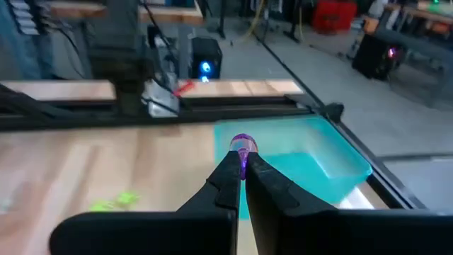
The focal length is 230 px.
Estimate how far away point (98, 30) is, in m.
0.323
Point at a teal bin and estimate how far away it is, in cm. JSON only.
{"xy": [304, 148], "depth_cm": 40.5}
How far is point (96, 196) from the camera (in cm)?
29.4
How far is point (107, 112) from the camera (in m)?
0.414
